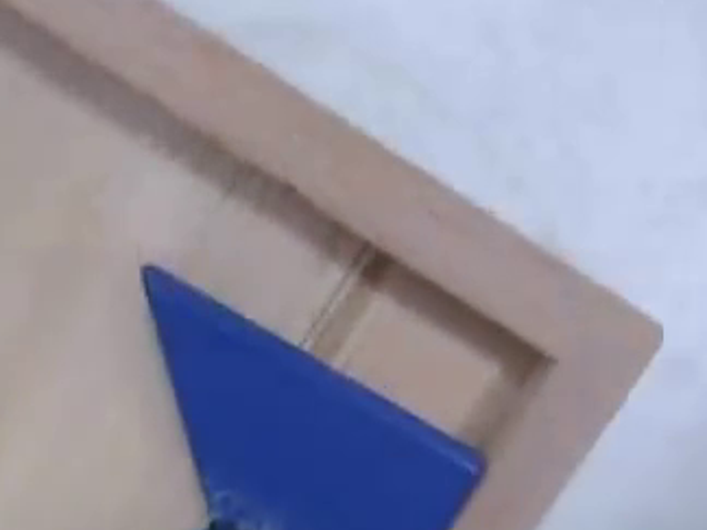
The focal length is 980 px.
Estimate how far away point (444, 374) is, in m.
0.124
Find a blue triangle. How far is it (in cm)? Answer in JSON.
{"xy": [310, 463], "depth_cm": 12.5}
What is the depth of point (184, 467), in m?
0.127
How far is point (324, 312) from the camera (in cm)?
12.3
